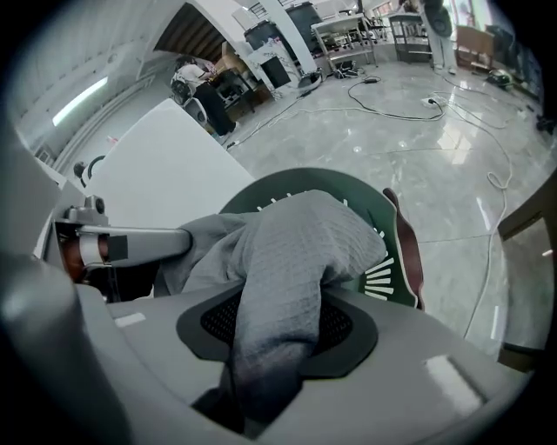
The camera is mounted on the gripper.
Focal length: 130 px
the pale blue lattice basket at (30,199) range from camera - not visible
